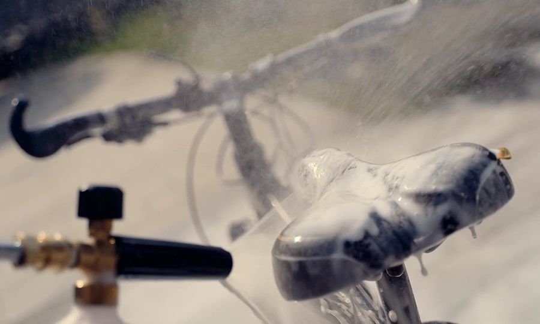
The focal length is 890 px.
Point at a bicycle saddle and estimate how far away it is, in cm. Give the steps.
Location: (381, 213)
Endpoints: (273, 258), (509, 157)
Span in the image = sqrt((509 - 273)^2 + (258 - 157)^2) = 257 px
Physical span ≈ 20.7 cm
Distance = focal length * physical span / span in the image = 890 * 20.7 / 257 = 71.7 cm
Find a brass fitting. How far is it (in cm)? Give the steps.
Location: (78, 258)
Endpoints: (17, 236), (115, 275)
Span in the image = sqrt((115 - 17)^2 + (275 - 236)^2) = 105 px
Physical span ≈ 8.1 cm
Distance = focal length * physical span / span in the image = 890 * 8.1 / 105 = 68.7 cm
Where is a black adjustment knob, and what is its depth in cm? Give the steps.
Location: (100, 203)
Endpoints: (78, 203), (122, 203)
Span in the image = 122 - 78 = 44 px
Physical span ≈ 3.4 cm
Distance = focal length * physical span / span in the image = 890 * 3.4 / 44 = 68.8 cm
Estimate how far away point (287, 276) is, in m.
0.724
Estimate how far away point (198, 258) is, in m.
0.726
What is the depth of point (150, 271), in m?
0.701
